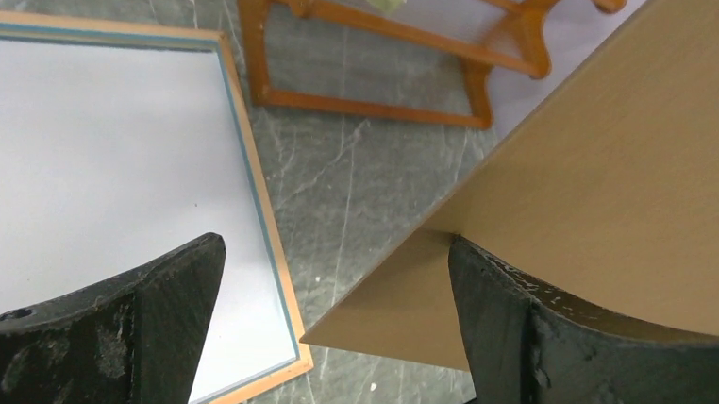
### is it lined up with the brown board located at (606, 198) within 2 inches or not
No.

